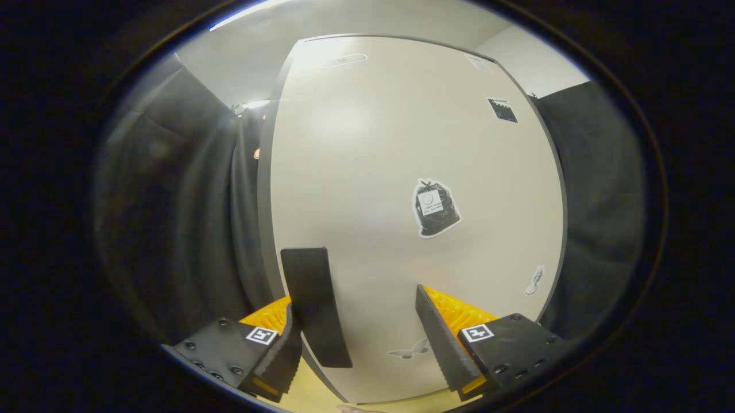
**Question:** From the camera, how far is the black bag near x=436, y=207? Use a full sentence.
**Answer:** The depth of the black bag near x=436, y=207 is 5.1 in.

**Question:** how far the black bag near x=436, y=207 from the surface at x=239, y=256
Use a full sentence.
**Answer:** Between the black bag near x=436, y=207 and the surface at x=239, y=256, the distance is 33.5 in.

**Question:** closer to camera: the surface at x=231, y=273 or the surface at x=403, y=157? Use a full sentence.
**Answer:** Of the surface at x=231, y=273 and the surface at x=403, y=157, nearest the camera position is the surface at x=403, y=157.

